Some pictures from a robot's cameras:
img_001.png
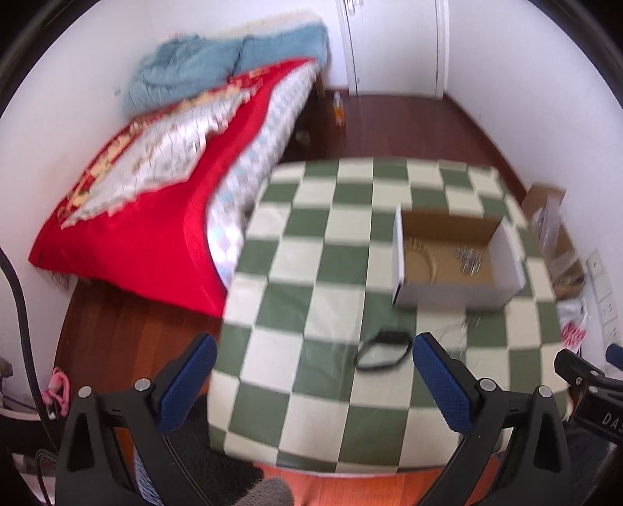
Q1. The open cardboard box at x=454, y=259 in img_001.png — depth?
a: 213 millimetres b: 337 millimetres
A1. b: 337 millimetres

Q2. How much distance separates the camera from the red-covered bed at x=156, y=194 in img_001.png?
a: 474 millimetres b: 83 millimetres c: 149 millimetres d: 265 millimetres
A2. a: 474 millimetres

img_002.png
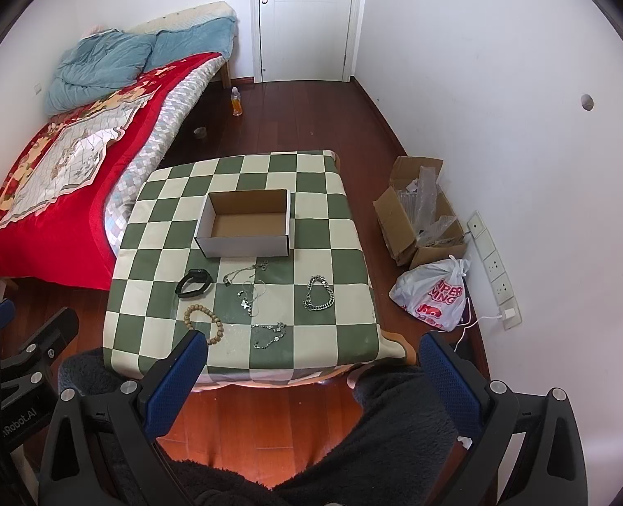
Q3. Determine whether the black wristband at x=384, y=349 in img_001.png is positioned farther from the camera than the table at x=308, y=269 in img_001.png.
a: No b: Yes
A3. a: No

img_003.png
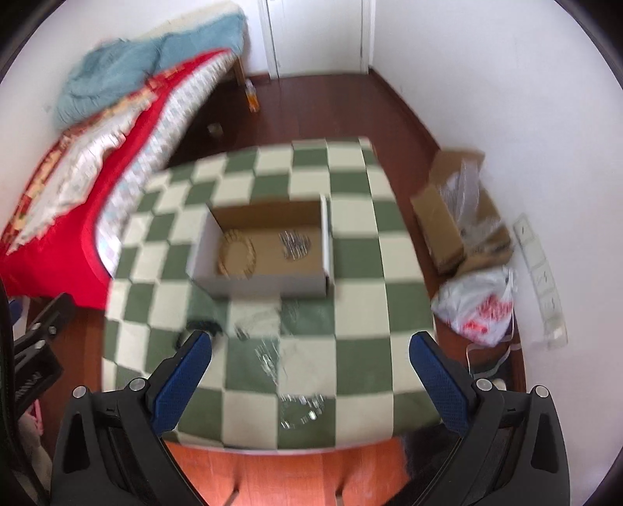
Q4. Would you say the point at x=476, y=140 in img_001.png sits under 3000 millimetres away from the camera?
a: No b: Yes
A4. b: Yes

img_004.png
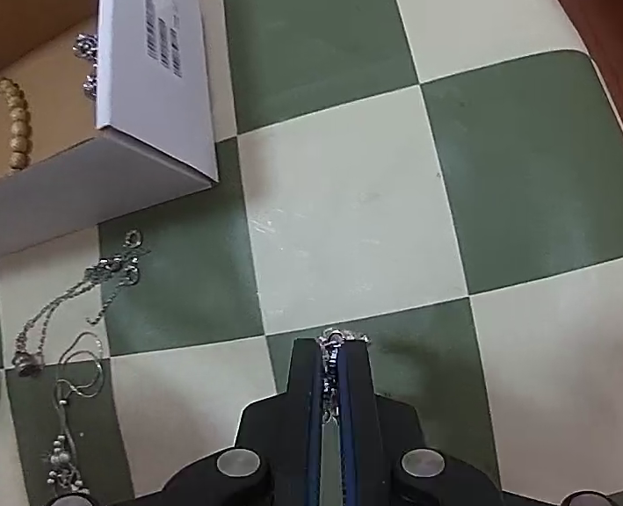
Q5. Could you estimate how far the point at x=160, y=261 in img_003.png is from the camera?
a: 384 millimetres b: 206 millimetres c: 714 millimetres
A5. a: 384 millimetres

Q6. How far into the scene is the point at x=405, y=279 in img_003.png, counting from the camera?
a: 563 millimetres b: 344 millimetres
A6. b: 344 millimetres

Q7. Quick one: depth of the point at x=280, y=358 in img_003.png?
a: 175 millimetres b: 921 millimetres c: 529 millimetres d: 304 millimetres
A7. d: 304 millimetres

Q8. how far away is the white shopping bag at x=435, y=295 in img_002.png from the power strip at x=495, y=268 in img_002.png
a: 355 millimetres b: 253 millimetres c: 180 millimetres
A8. b: 253 millimetres

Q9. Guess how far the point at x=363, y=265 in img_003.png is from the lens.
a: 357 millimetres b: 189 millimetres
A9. a: 357 millimetres

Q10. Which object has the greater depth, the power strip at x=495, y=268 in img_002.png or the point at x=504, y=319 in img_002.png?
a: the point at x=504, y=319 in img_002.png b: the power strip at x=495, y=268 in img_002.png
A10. b: the power strip at x=495, y=268 in img_002.png

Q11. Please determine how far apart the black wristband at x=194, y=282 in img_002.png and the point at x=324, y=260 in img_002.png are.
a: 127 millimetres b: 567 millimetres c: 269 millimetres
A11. c: 269 millimetres

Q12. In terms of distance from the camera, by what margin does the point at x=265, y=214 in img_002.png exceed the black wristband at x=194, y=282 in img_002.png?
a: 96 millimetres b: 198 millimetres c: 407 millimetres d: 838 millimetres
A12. a: 96 millimetres

